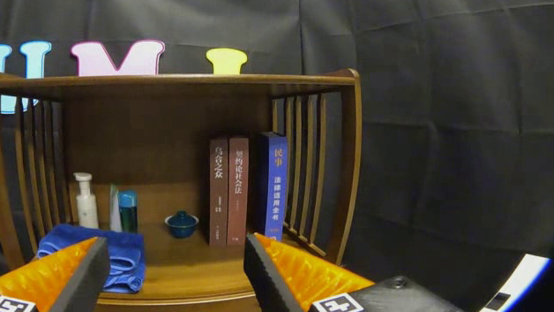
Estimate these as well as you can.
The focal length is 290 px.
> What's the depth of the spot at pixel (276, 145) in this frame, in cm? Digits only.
56.2
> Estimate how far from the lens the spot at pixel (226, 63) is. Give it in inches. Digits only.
40.7
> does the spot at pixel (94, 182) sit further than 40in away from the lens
no
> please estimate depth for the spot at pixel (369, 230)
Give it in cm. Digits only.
105.7
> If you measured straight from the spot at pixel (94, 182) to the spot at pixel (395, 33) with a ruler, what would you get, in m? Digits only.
1.103
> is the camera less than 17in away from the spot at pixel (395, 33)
no
